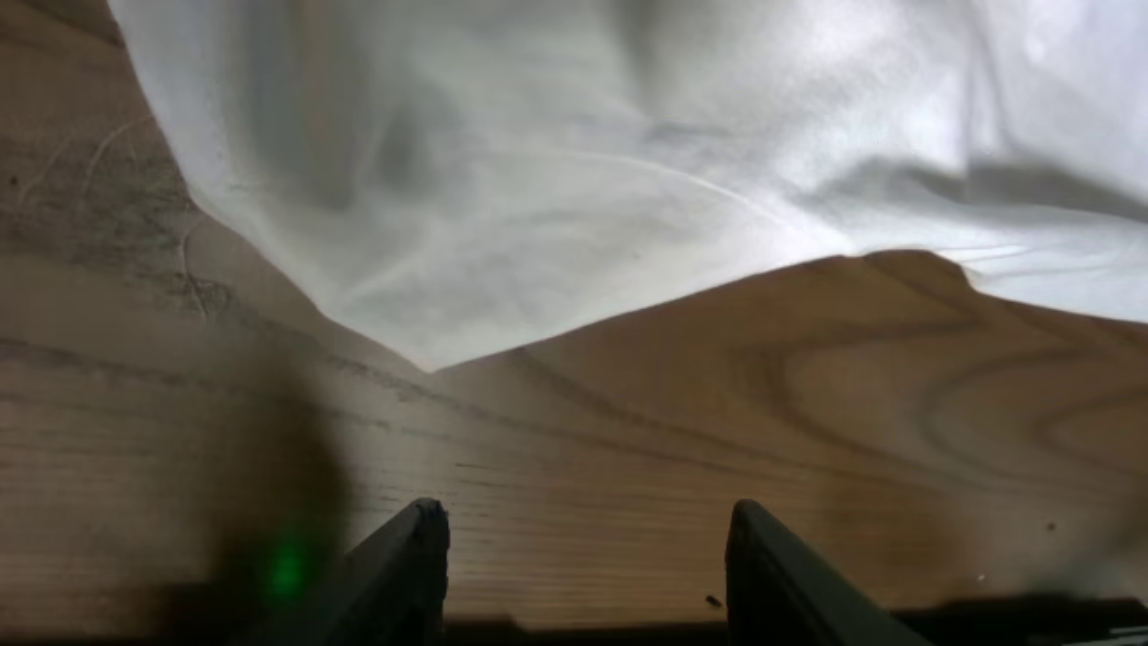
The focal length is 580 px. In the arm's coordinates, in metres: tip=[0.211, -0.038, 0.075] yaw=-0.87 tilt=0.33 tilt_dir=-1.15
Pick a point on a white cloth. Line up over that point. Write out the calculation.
White cloth: at (504, 167)
Spot straight below the gripper: (487, 305)
Offset right in the image ≈ 0.007 m
Offset up in the image ≈ 0.037 m
Image right, in the arm's axes = (cos(yaw), sin(yaw)) = (cos(-0.87), sin(-0.87)) = (0.645, -0.764)
Image up, in the arm's axes = (-sin(yaw), cos(yaw)) = (0.764, 0.645)
Move = offset right * image right + offset up * image up = 0.007 * (0.645, -0.764) + 0.037 * (0.764, 0.645) = (0.033, 0.019) m
Goal = tip + move = (0.211, -0.038) + (0.033, 0.019) = (0.244, -0.019) m
Distance to move = sqrt(0.033^2 + 0.019^2) = 0.038 m
Lined up already (within 0.02 m)? 0.038 >= 0.02, so no
